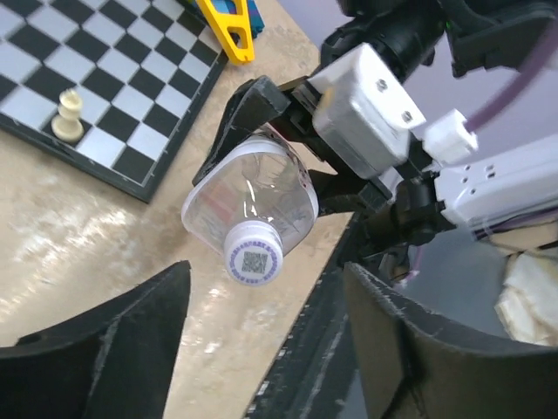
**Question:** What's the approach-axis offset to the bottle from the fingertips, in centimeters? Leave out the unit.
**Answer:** 5.5

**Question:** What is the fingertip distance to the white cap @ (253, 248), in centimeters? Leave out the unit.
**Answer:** 2.0

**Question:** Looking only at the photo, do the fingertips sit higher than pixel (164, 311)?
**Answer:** yes

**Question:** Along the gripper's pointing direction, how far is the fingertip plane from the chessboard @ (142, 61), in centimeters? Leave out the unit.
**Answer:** 33.5

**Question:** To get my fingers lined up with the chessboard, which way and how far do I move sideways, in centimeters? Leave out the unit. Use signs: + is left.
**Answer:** 16.4

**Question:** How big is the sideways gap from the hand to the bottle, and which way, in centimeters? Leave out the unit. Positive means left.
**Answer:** 1.0

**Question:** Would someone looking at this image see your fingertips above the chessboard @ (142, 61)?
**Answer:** no

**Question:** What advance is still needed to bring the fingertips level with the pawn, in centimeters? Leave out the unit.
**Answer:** 19.8

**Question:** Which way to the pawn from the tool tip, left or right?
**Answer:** left

